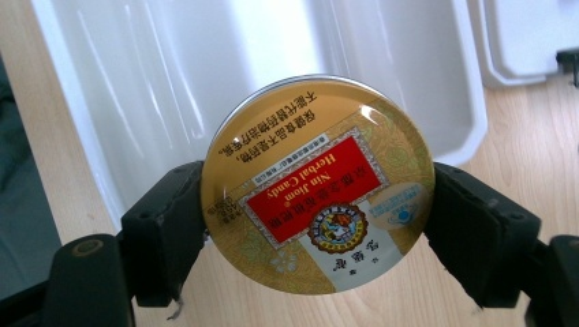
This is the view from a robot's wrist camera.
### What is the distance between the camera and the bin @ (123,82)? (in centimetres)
That's 23.5 cm.

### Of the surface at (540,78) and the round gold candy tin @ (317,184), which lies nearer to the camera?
the round gold candy tin @ (317,184)

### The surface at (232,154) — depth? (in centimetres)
Its depth is about 8.2 cm.

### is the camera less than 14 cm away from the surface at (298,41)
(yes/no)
no

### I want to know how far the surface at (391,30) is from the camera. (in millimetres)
Its depth is about 256 mm.

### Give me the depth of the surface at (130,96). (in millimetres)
Its depth is about 237 mm.

